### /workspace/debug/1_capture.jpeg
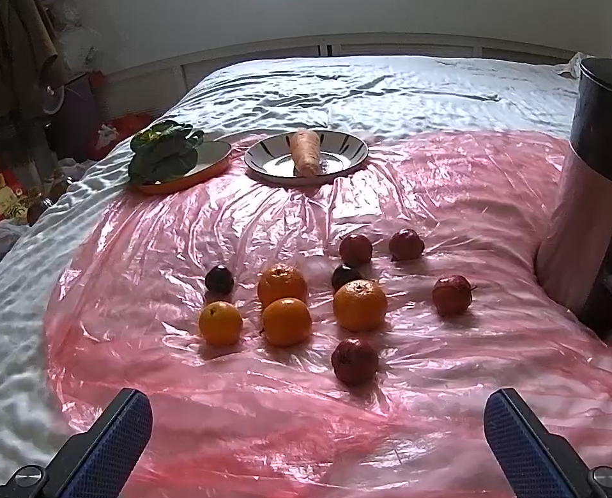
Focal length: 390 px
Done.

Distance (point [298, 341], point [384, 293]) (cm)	8.1
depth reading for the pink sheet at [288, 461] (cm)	20.7
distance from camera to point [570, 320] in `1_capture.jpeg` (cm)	29.7
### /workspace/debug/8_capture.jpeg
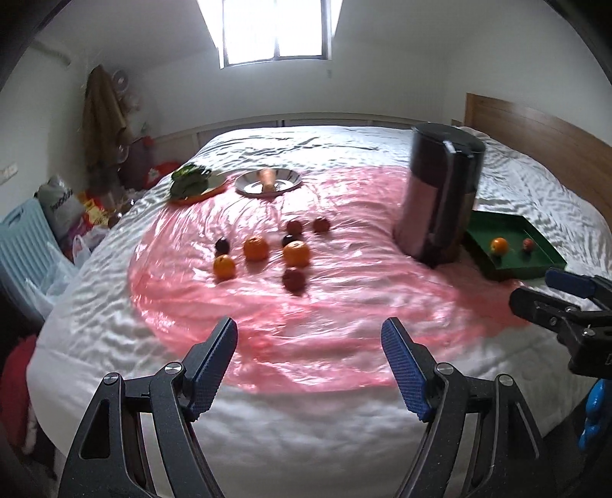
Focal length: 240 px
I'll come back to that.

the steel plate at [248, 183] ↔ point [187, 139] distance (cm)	176.5
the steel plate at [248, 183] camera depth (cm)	66.8
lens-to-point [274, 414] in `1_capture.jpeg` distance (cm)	23.8
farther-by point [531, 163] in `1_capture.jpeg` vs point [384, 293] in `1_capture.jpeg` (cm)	21.2
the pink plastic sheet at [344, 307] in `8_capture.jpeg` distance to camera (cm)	28.3
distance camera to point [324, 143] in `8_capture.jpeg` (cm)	100.6
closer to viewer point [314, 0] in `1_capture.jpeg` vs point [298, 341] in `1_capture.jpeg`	point [298, 341] in `1_capture.jpeg`
